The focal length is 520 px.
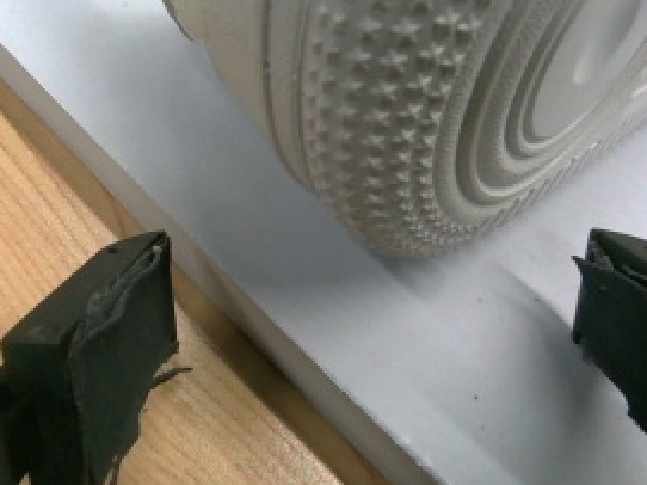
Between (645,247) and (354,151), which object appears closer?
(354,151)

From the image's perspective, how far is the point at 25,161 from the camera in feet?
0.43

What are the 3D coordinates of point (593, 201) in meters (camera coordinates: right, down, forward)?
(0.066, -0.010, 0.126)

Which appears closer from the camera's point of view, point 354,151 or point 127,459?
point 354,151

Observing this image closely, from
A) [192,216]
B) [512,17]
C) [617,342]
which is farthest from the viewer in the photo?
[192,216]

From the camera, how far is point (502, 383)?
0.10m

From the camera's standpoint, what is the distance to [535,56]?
2.42 inches

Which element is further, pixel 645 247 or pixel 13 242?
pixel 13 242

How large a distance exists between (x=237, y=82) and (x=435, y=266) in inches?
2.26

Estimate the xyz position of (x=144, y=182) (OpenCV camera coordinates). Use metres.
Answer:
(-0.038, -0.013, 0.109)

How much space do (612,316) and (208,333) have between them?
3.07 inches

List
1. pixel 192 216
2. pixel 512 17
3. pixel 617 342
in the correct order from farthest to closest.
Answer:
pixel 192 216 > pixel 617 342 > pixel 512 17

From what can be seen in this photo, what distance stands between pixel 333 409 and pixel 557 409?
0.137ft

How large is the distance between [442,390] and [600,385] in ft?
0.11

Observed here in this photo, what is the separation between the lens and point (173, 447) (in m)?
0.10

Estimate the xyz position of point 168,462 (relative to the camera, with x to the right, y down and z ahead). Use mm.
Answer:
(-30, 42, 100)

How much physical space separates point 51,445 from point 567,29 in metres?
0.08

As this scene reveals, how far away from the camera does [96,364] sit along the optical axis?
2.67 inches

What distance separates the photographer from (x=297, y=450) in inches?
4.08

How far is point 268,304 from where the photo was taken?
0.324 ft

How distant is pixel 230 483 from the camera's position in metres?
0.10

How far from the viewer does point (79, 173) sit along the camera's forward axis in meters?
0.13

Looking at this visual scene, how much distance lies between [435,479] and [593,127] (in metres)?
0.07
